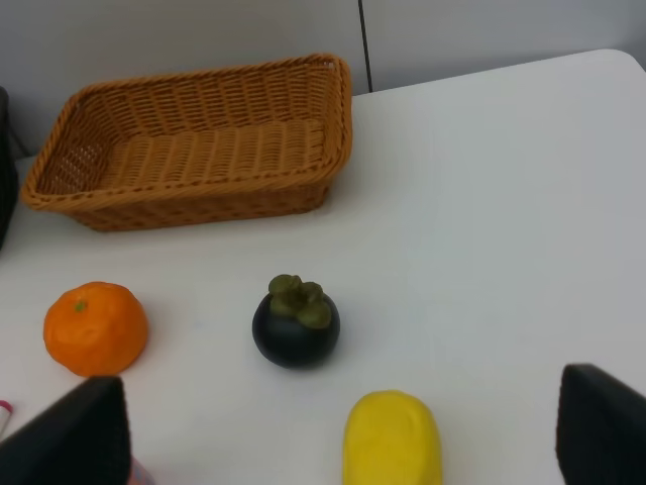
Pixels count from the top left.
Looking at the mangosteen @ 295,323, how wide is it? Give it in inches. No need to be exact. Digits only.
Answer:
2
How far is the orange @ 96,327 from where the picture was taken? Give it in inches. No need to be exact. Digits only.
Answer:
17
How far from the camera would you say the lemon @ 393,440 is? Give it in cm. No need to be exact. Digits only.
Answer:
33
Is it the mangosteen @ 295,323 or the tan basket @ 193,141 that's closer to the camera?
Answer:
mangosteen
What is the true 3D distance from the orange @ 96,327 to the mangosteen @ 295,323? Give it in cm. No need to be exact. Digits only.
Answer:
15
